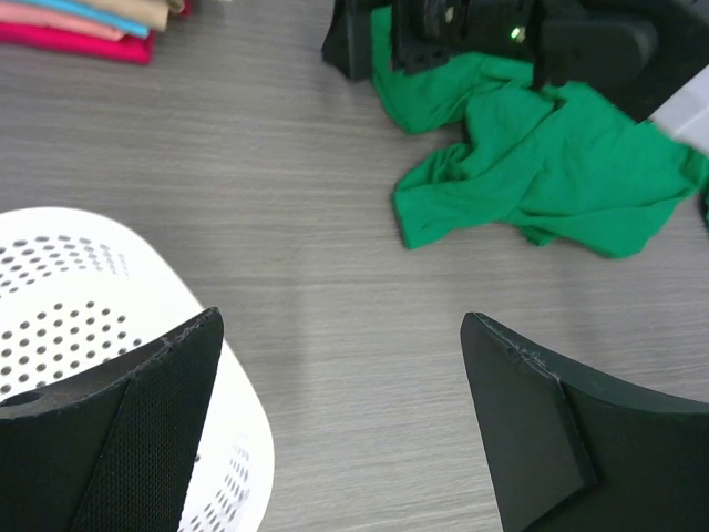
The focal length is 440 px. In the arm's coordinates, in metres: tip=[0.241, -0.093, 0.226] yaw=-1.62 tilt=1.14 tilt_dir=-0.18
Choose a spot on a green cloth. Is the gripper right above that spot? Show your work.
Green cloth: pixel (557, 165)
Going straight down, the gripper lands at: (278, 354)
Error right in the picture ≈ 0.283 m
Error up in the picture ≈ 0.195 m
Picture right, in the arm's axes = (cos(yaw), sin(yaw)) = (cos(-1.62), sin(-1.62)) = (-0.049, -0.999)
Picture up, in the arm's axes = (-sin(yaw), cos(yaw)) = (0.999, -0.049)
Move = error right × picture right + error up × picture up = 0.283 × (-0.049, -0.999) + 0.195 × (0.999, -0.049) = (0.181, -0.292) m
New position = tip + move = (0.241, -0.093) + (0.181, -0.292) = (0.422, -0.385) m
Distance to move = √(0.181² + (-0.292)²) = 0.344 m
Lined up (within 0.02 m)? 0.344 ≥ 0.02, so no
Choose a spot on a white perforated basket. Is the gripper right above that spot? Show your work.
White perforated basket: pixel (86, 293)
Going straight down, the gripper lands at: (278, 354)
Error right in the picture ≈ -0.143 m
Error up in the picture ≈ 0.043 m
Picture right, in the arm's axes = (cos(yaw), sin(yaw)) = (cos(-1.62), sin(-1.62)) = (-0.049, -0.999)
Picture up, in the arm's axes = (-sin(yaw), cos(yaw)) = (0.999, -0.049)
Move = error right × picture right + error up × picture up = -0.143 × (-0.049, -0.999) + 0.043 × (0.999, -0.049) = (0.050, 0.141) m
New position = tip + move = (0.241, -0.093) + (0.050, 0.141) = (0.291, 0.048) m
Distance to move = √(0.050² + 0.141²) = 0.150 m
Lined up (within 0.02 m)? 0.150 ≥ 0.02, so no
